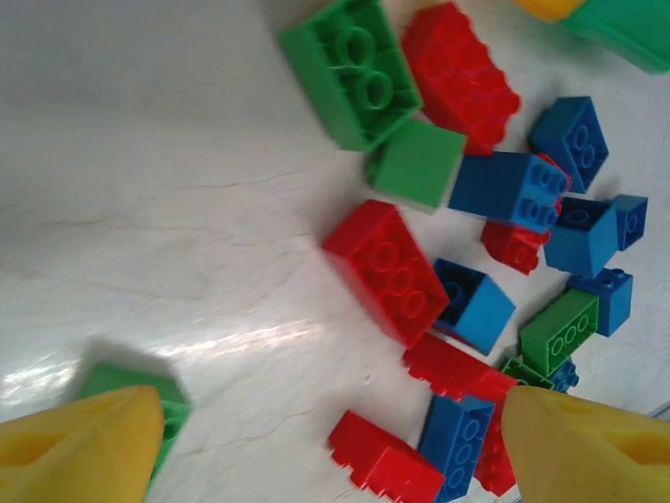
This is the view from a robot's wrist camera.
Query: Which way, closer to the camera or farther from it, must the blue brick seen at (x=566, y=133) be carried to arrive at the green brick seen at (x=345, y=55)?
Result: closer
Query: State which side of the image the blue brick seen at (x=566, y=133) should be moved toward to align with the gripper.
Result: left
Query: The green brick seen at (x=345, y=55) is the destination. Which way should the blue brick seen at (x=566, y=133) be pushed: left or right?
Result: left
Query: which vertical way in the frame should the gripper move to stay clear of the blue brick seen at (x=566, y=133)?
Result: down
